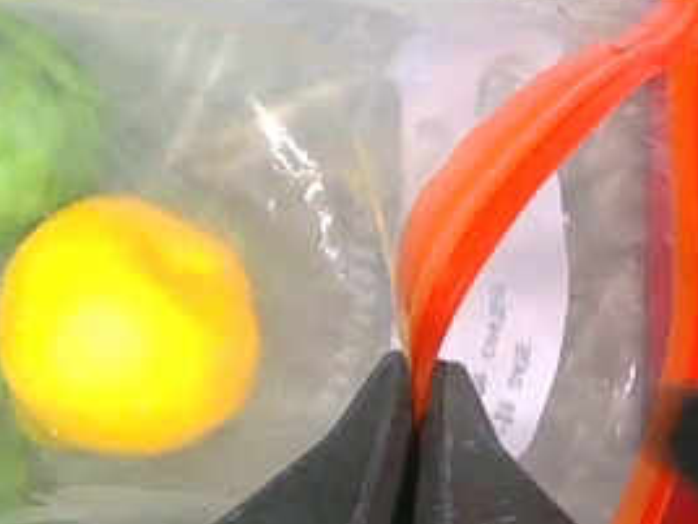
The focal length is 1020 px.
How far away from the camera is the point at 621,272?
0.41 metres

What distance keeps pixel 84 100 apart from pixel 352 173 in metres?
0.09

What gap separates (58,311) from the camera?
0.26 m

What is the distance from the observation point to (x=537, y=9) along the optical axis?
393 mm

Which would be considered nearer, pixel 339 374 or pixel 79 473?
pixel 79 473

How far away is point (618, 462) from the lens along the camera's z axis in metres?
0.41

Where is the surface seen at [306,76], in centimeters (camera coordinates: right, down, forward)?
(-1.4, -6.4, 35.9)

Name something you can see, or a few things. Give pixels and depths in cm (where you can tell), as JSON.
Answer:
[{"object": "white label", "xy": [522, 311]}, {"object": "zip-top bag", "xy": [293, 97], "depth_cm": 35.9}]

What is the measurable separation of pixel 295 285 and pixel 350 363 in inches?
1.33

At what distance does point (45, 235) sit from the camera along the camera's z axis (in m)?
0.28

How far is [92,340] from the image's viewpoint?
26.2 cm

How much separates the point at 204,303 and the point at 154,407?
30 millimetres

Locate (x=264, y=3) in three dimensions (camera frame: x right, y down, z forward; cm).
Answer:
(-2.9, -8.9, 35.7)

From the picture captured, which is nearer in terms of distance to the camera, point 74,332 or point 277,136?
point 74,332

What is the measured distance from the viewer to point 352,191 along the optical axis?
0.36 metres

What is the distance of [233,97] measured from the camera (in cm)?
35.5

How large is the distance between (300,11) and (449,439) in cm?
27.5

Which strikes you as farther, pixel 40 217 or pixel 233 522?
pixel 40 217
